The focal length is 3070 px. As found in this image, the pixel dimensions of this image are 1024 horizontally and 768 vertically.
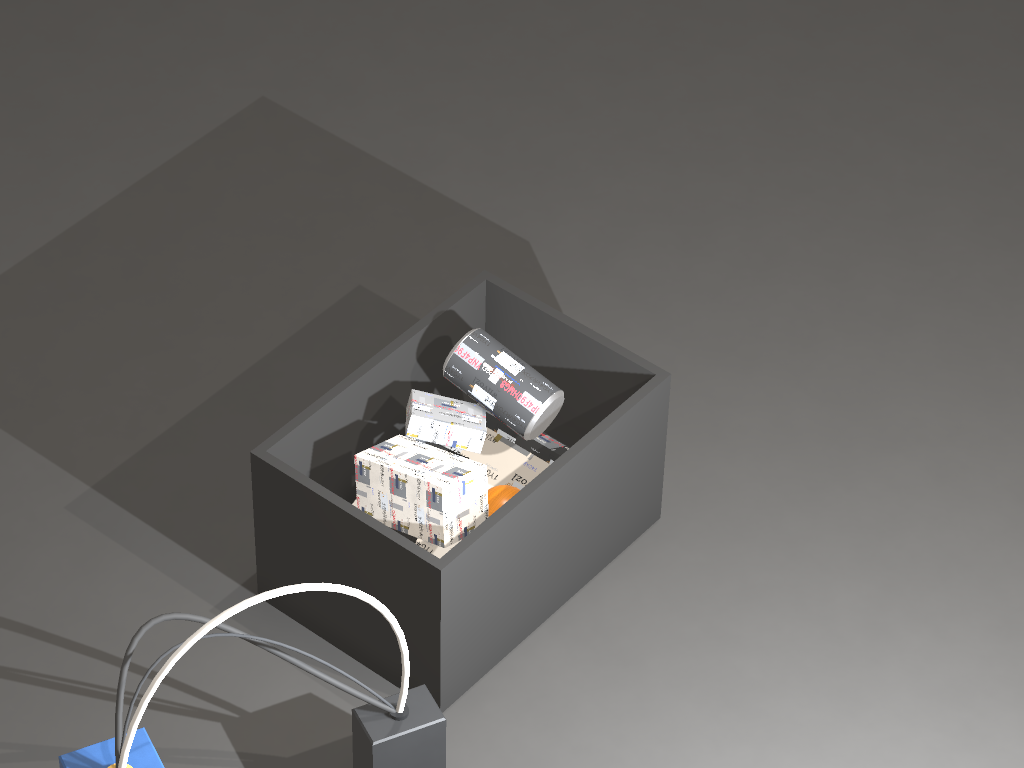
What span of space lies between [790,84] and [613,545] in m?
0.901

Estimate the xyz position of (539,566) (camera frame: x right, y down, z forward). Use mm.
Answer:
(29, 193, 3243)

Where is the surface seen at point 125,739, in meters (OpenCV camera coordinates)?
(-0.367, 0.338, 2.915)

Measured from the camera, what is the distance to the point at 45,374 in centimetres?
358.5

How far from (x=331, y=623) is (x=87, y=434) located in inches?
17.07

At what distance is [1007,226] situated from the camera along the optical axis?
381.6cm

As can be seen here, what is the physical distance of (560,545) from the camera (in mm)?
3260

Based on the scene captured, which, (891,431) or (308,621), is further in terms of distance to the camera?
(891,431)

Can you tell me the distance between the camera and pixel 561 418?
11.273 feet

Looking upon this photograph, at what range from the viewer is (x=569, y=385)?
3.393 meters

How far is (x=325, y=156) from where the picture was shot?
389.0 centimetres

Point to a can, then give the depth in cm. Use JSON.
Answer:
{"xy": [503, 384], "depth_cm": 326.3}

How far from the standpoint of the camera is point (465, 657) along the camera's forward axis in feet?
10.504

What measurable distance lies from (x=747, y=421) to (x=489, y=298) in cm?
35.9

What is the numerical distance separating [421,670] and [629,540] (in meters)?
0.327

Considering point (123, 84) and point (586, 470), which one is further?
point (123, 84)

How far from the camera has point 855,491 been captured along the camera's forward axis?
11.386 ft

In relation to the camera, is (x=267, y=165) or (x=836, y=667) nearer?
(x=836, y=667)
